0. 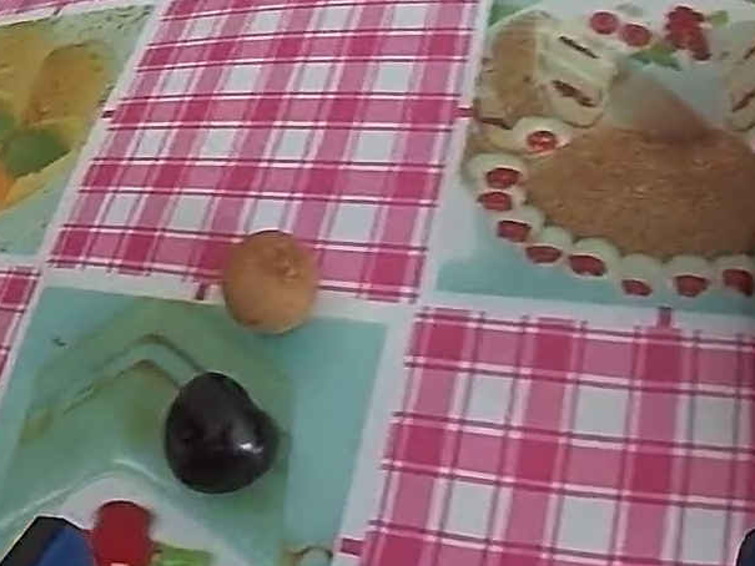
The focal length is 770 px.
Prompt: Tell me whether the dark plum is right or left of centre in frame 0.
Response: left

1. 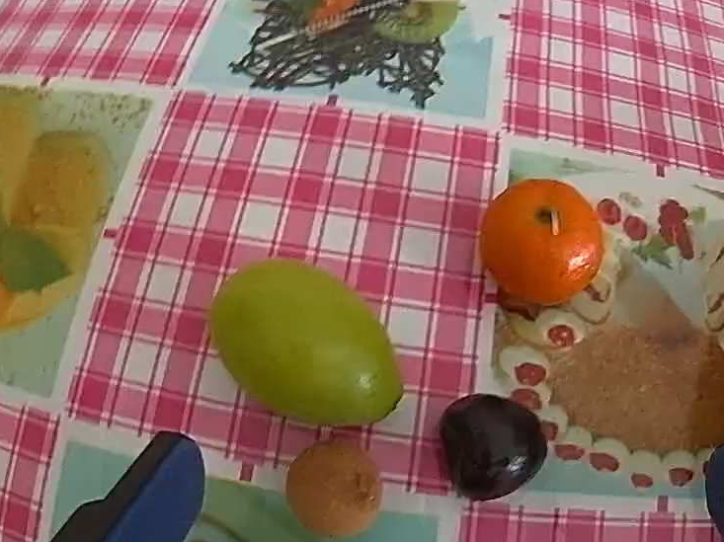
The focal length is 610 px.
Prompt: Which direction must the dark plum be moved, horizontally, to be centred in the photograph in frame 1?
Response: left

